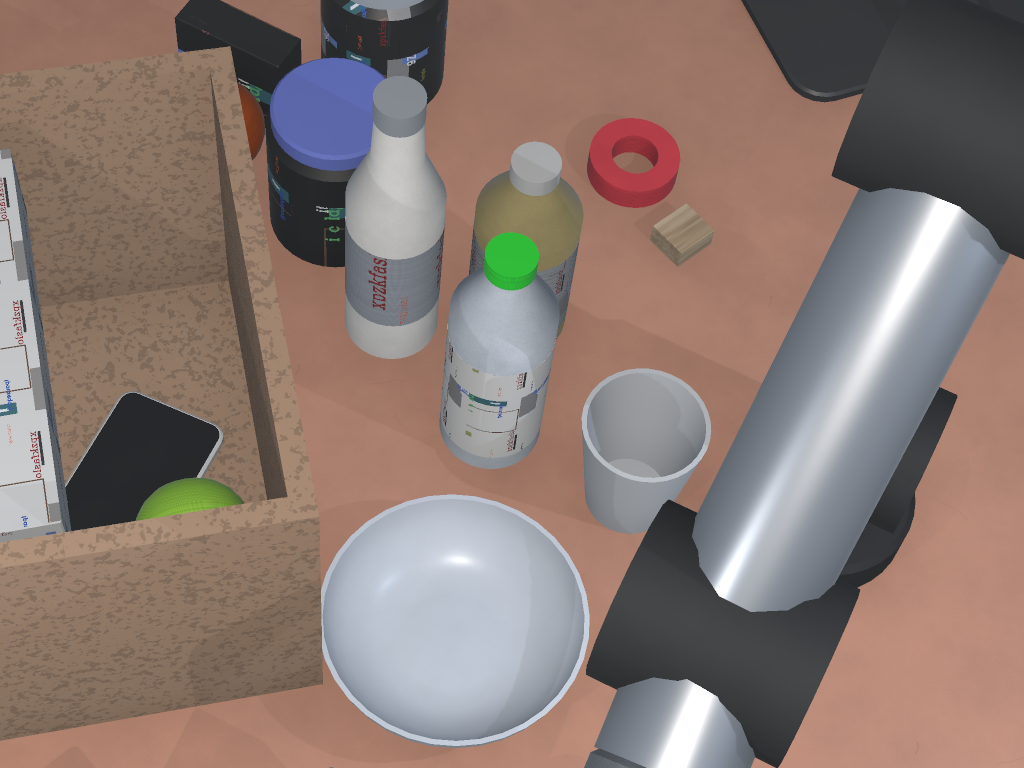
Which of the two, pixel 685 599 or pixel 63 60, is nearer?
pixel 685 599

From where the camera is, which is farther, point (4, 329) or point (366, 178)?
point (366, 178)

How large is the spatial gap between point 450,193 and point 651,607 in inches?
21.43

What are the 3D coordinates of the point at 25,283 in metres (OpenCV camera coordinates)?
(-0.259, -0.053, 1.064)

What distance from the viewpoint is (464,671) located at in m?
1.18

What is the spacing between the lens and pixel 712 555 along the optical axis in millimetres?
875

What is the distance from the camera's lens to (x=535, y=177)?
3.822 ft

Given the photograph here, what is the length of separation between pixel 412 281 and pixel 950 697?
408 mm

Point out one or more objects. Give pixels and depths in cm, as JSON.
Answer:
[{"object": "cup", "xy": [640, 443], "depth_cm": 124.6}]

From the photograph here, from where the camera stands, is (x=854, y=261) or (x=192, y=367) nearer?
(x=854, y=261)

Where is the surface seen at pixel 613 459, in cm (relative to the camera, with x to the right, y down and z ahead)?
(6.4, 4.7, 125.7)

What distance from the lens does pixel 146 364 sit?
1270mm

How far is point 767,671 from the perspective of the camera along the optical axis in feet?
2.83

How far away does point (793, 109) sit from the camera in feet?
4.65

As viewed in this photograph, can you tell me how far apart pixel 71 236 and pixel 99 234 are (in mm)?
17

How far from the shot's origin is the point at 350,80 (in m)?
1.25

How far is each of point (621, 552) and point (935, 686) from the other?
8.05 inches

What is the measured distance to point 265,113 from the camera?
53.49 inches
